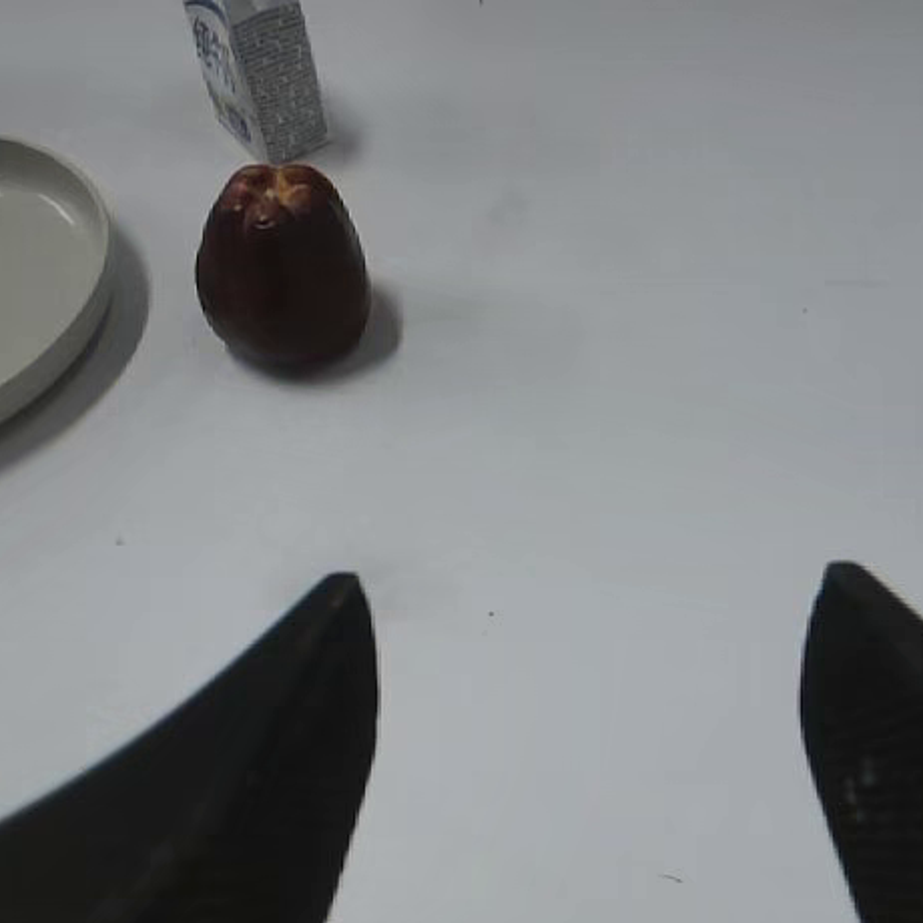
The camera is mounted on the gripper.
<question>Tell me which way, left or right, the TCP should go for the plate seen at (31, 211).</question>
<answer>Confirmed: left.</answer>
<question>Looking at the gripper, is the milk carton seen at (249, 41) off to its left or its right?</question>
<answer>Should be left.</answer>
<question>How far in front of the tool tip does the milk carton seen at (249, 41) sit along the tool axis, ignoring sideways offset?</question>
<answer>Something like 38.3cm.</answer>
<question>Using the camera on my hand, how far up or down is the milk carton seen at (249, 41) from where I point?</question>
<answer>Target offset 5.4cm up.</answer>
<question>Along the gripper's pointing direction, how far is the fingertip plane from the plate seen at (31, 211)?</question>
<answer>Estimated 35.3cm.</answer>
